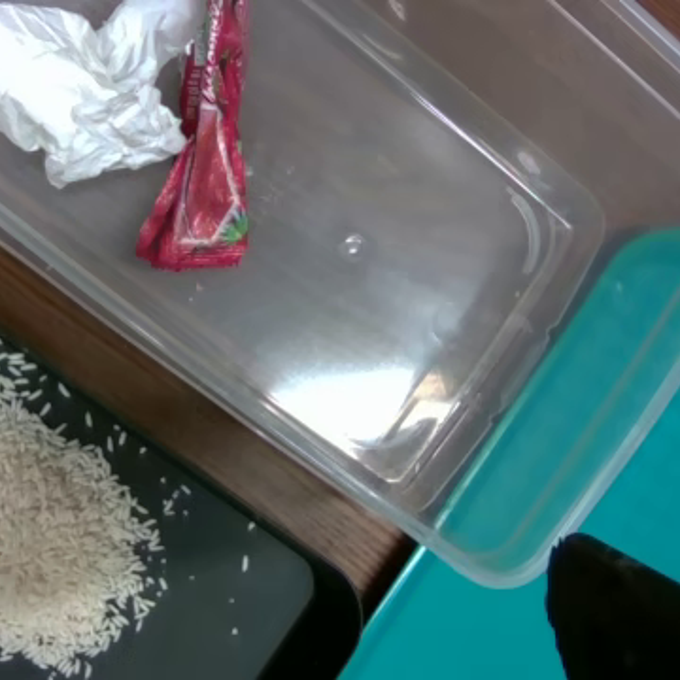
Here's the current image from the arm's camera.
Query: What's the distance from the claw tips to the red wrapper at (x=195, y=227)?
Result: about 0.182m
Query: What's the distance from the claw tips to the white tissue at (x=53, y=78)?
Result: about 0.195m
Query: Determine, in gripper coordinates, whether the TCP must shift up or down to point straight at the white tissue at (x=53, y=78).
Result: up
